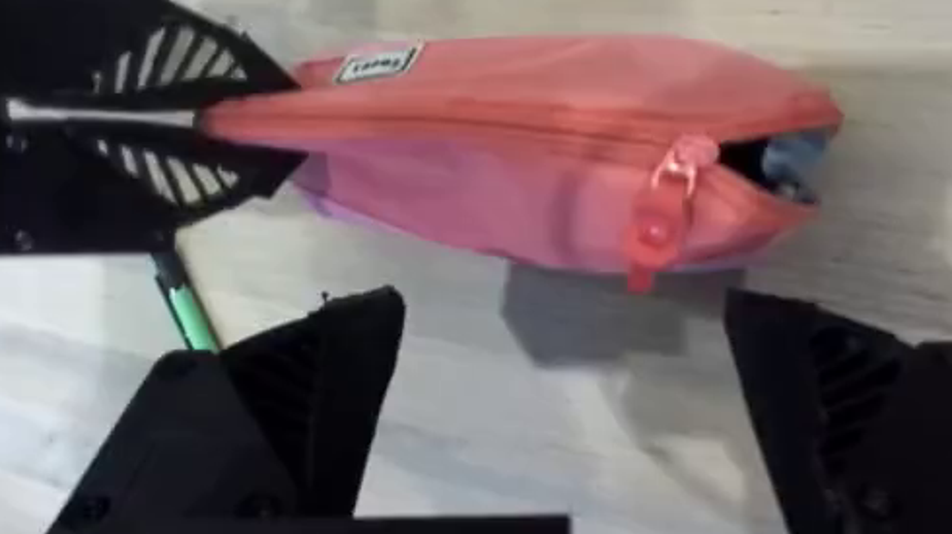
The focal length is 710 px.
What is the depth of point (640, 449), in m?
0.315
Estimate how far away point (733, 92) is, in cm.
21.7
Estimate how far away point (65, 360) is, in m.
0.402
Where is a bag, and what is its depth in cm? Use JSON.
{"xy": [595, 154], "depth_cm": 21.9}
